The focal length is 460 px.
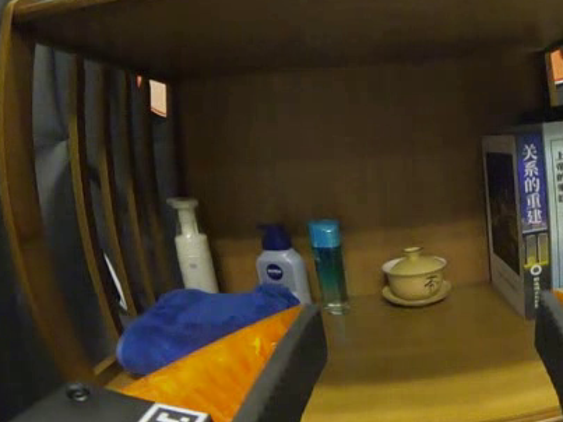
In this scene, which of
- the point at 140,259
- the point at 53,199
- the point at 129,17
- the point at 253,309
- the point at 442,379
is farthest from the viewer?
the point at 53,199

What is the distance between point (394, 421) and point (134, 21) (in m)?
0.422

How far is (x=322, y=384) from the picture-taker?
40.5 centimetres

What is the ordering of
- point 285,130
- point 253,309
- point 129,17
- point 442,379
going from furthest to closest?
point 285,130
point 253,309
point 442,379
point 129,17

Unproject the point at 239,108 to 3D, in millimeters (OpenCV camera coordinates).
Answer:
(-62, -159, 625)

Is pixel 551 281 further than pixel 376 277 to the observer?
No

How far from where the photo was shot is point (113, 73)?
48.4 centimetres

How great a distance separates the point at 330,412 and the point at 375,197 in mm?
353

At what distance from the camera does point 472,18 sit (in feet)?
1.204

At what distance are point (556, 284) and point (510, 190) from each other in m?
0.131

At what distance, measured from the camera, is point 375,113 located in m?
0.593

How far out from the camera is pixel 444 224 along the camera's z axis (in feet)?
1.980

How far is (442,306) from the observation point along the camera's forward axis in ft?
1.798

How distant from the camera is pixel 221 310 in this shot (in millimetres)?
489

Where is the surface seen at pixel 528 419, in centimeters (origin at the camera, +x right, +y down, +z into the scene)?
(16.5, 19.6, 28.0)

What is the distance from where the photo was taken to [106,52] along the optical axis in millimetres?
429

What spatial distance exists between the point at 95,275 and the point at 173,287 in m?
0.167

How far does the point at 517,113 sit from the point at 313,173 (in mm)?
301

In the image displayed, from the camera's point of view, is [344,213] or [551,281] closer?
[551,281]

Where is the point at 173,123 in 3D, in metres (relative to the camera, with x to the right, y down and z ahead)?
(-0.156, -0.131, 0.627)

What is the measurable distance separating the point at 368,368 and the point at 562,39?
0.492m

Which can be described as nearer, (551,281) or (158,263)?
(551,281)

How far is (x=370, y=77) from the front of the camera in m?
0.585
